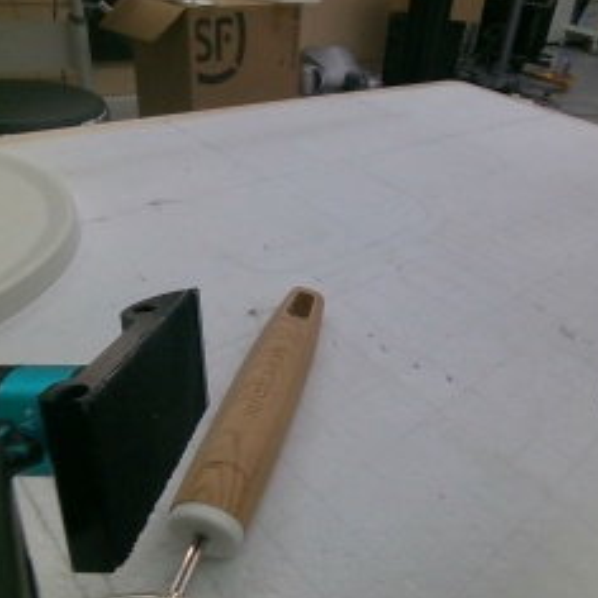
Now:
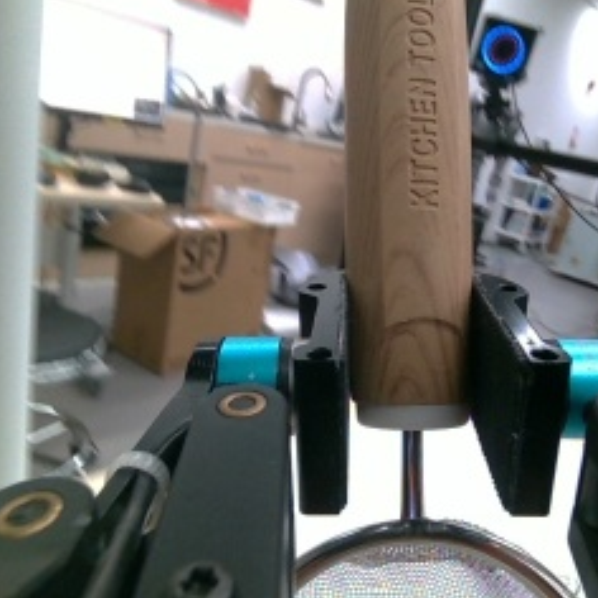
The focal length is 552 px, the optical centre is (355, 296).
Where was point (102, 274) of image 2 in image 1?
[126, 92]
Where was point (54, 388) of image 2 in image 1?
hidden
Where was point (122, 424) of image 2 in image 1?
hidden
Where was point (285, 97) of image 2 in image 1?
out of view
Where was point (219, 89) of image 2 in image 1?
out of view
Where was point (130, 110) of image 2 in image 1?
out of view
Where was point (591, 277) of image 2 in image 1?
out of view
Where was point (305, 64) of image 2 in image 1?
out of view
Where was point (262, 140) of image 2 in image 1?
out of view
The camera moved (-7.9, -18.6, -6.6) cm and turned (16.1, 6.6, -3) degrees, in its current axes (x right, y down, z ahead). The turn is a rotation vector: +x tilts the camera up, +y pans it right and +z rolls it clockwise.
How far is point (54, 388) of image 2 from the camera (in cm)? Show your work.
In image 1: hidden, so can't triangulate
Estimated depth: about 166.2 cm
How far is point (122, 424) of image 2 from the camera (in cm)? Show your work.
In image 1: hidden, so can't triangulate
Estimated depth: about 158.5 cm
